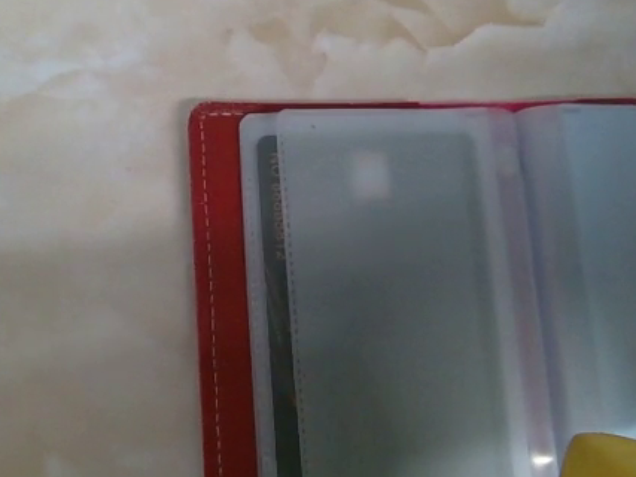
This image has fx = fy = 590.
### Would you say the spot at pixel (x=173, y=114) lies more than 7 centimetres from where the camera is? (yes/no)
Yes.

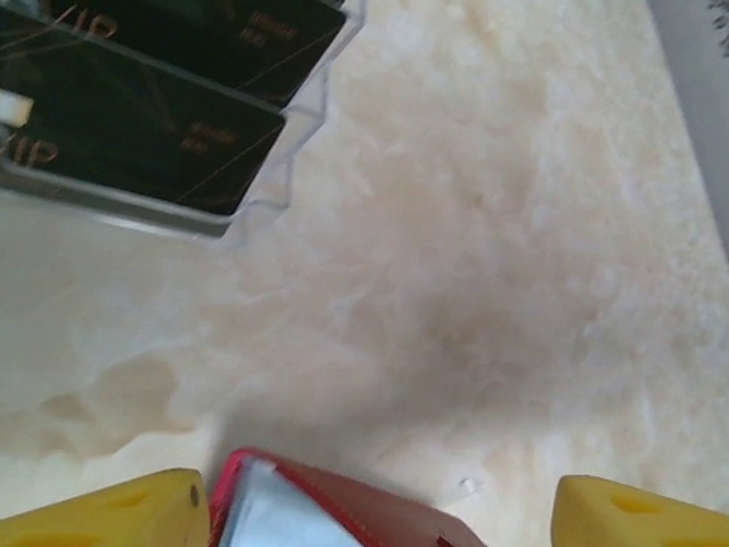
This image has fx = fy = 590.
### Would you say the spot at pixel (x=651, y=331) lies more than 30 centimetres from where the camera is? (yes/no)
Yes.

